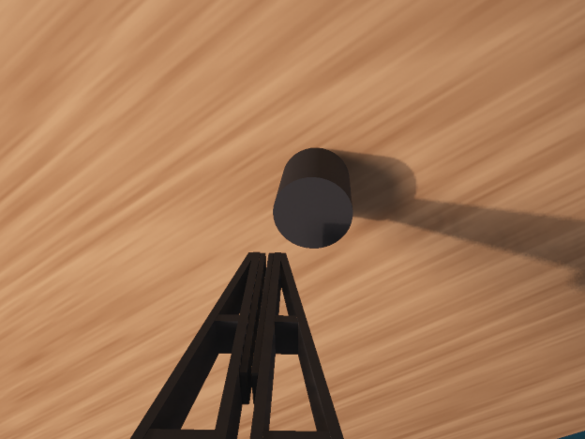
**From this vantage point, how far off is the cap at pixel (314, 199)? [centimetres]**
roughly 12.9 cm

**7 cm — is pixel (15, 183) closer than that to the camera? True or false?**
false

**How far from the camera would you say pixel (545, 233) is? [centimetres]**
roughly 15.9 cm

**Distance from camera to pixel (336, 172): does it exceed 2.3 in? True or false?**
true

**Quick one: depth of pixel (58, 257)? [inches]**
roughly 7.3 in

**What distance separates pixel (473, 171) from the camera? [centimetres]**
roughly 15.0 cm

